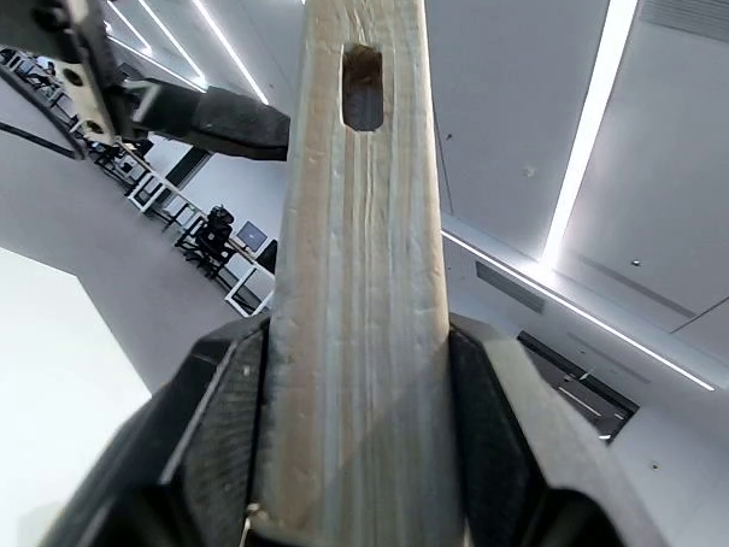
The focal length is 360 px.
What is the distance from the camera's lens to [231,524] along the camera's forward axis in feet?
0.20

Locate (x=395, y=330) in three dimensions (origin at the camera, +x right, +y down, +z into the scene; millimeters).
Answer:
(7, 13, 81)

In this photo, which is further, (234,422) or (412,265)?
(412,265)

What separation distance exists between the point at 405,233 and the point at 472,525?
0.210 feet

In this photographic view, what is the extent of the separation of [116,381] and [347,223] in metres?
0.60

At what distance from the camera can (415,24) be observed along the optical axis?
0.392ft

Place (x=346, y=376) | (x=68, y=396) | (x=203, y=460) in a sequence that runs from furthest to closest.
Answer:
1. (x=68, y=396)
2. (x=346, y=376)
3. (x=203, y=460)

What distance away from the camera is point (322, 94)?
0.11 metres

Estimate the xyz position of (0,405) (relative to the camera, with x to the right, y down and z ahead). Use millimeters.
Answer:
(-369, 134, 356)

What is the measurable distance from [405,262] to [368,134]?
3.9 centimetres

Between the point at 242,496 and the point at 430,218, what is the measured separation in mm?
74

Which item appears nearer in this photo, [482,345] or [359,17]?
[482,345]

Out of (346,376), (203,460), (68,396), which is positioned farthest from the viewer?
(68,396)

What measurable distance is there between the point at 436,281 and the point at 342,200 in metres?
0.03

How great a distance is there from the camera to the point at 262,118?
15.9 cm

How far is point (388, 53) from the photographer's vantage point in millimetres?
115

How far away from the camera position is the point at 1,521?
0.26m

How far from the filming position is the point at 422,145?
10.3 cm

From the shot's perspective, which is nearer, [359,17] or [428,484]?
[428,484]

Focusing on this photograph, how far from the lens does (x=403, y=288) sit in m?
0.09

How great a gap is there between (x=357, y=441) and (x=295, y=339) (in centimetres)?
2.5

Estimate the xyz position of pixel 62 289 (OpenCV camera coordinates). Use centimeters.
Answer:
(-55.2, 3.0, 66.4)

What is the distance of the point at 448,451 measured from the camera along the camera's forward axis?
0.07m
